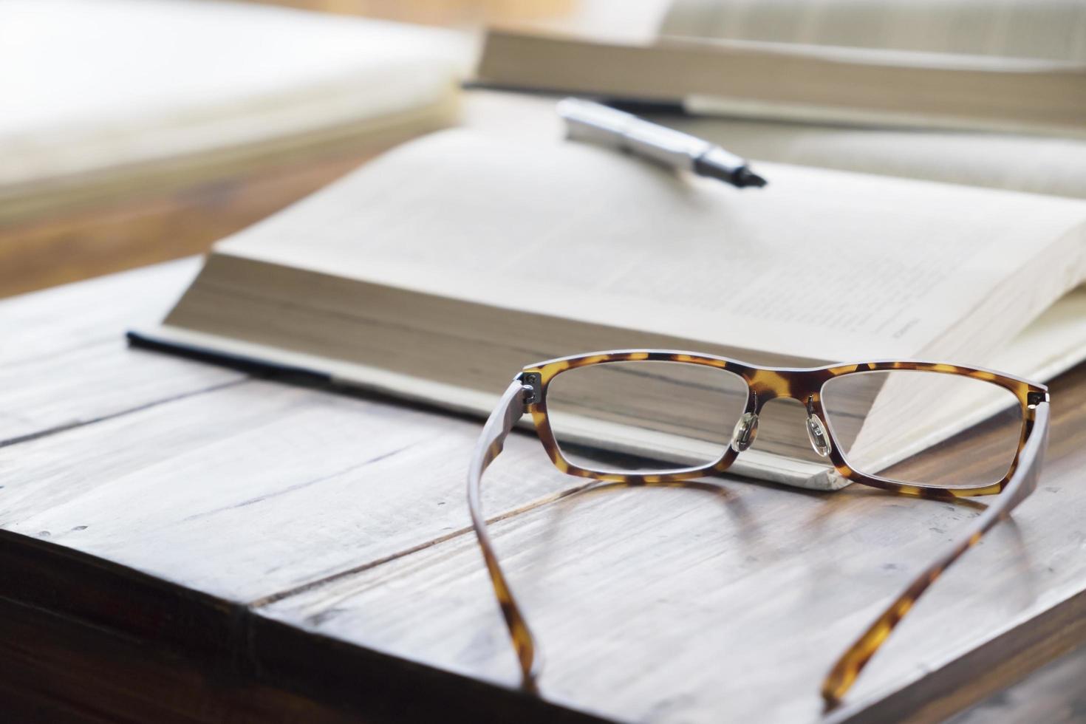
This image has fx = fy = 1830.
Query: Need the farther of the eyeglass temple arm at pixel (944,562) and the reading glasses from the camera.
Result: The reading glasses.
Query: need width of the eyeglass nose bridge
Measure in millimetres.
Result: 18 millimetres.
Query: Along whichever side is longest, how long is the reading glasses? Measure in millimetres.
Result: 156 millimetres.
Query: Measure the width of the white pen from the image. Measure in millimetres.
Result: 12 millimetres.
Query: Let me know the length of the tortoiseshell eyeglass frame. Measure in millimetres.
Result: 151 millimetres.
Query: please estimate depth for the eyeglass nose bridge
Measure in millimetres.
Result: 500 millimetres.
Query: I'd like to know the distance between the eyeglass nose bridge at pixel (756,408) and the white pen at pixel (654,141). Measure in millimetres.
Result: 199 millimetres.
